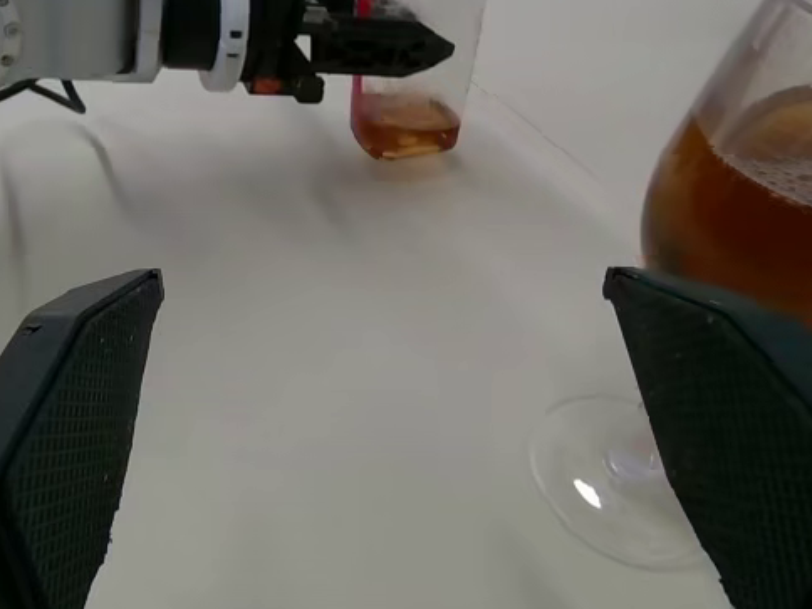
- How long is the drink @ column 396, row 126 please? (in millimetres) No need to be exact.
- 61 mm
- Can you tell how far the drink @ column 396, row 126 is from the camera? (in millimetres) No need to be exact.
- 363 mm
